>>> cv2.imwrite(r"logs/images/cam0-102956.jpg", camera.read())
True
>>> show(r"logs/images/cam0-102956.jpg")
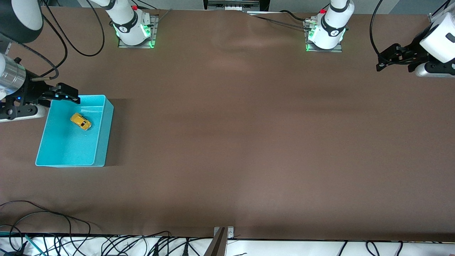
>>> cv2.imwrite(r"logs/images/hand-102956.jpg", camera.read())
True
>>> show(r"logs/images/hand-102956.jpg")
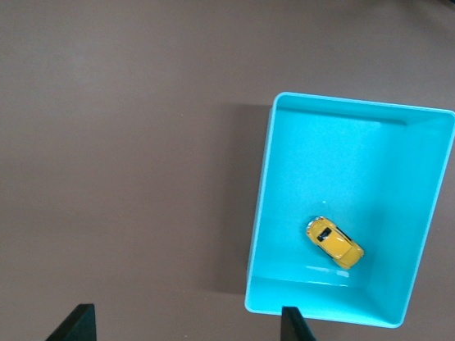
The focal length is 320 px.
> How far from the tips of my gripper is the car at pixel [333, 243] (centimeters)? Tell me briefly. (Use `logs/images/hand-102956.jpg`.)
Estimated at 41.6 centimeters.
